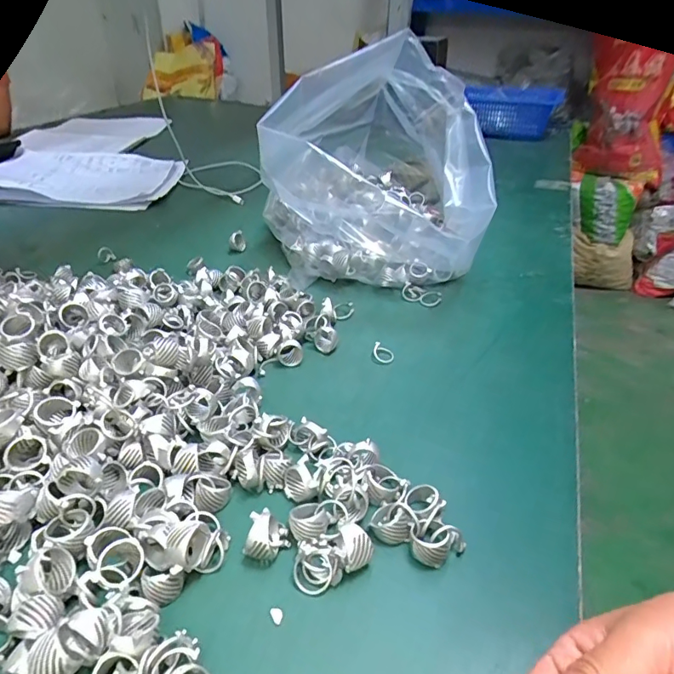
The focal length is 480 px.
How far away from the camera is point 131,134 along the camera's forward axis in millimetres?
1047

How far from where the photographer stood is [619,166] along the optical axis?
179.9cm

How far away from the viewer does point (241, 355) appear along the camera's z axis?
40.6 centimetres

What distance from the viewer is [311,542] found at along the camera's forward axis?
27.7cm

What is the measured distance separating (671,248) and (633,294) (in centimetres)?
23.8

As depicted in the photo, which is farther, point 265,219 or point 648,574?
point 648,574

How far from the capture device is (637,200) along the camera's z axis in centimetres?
192.0

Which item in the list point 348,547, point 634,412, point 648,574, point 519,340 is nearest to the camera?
point 348,547

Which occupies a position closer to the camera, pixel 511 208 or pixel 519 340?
pixel 519 340

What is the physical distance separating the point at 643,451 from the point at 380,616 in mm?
1446

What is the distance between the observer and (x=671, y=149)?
1843mm

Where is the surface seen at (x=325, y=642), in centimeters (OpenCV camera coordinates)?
(-0.6, 15.4, 24.1)

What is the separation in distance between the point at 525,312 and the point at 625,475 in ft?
3.474

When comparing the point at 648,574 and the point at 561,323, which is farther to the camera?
the point at 648,574

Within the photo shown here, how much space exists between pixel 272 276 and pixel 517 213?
1.395 feet

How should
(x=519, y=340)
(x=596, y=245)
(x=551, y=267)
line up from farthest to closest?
(x=596, y=245) > (x=551, y=267) > (x=519, y=340)

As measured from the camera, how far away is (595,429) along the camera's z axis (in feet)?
4.735

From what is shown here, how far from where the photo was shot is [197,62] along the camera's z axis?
216.9 centimetres

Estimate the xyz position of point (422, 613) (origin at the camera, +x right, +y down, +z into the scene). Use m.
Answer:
(0.046, 0.150, 0.259)

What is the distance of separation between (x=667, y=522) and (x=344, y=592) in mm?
1260

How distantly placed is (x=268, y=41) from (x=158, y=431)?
4.163 ft

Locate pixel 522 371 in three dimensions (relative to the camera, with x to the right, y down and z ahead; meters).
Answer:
(0.165, 0.031, 0.424)

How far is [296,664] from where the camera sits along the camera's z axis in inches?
9.15
